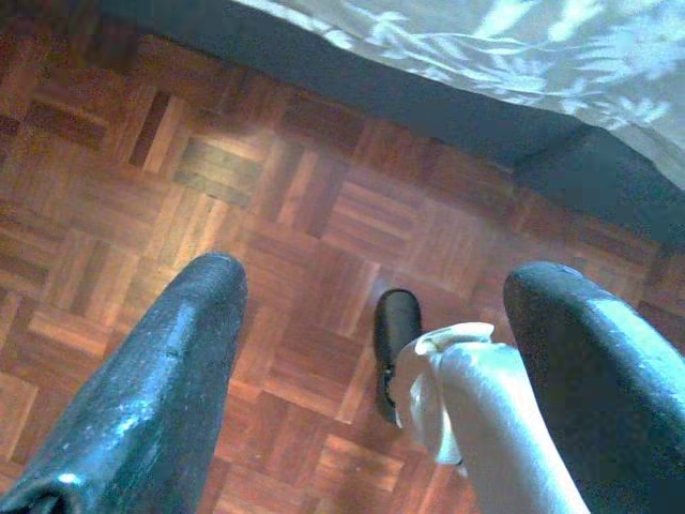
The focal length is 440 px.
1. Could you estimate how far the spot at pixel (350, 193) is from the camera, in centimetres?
67.3 centimetres
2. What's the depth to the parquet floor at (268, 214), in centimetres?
67.2 centimetres
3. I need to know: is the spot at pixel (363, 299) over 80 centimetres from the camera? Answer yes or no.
No
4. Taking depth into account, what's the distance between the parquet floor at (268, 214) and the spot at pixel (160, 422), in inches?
24.8 inches
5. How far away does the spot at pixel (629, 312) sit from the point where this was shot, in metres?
0.071 metres
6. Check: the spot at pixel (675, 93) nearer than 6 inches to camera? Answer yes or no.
No
